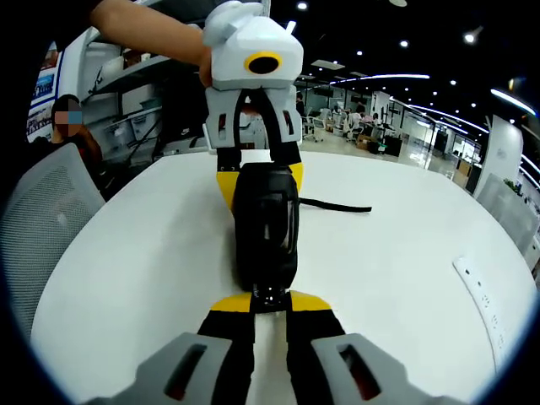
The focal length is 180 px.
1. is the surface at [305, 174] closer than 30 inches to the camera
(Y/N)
Y
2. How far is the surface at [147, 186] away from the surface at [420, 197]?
~23.0 inches
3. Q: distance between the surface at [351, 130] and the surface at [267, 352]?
~208.2 inches
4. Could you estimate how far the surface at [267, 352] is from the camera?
~3.7 inches
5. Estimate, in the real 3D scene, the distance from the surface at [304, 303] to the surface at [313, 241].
~4.2 inches
